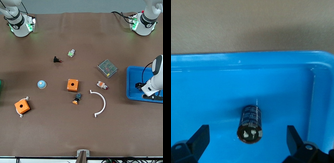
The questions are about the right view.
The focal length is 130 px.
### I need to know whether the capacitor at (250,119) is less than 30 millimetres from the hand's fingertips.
yes

